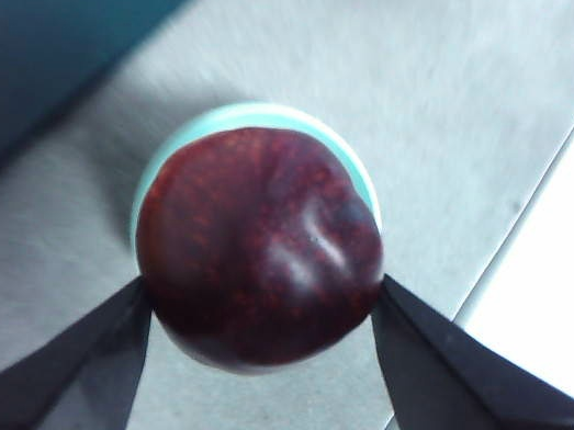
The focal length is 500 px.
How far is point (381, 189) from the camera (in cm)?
31.7
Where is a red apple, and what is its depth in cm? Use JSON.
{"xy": [260, 242], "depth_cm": 10.0}
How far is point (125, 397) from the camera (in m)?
0.10
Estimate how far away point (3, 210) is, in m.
0.27
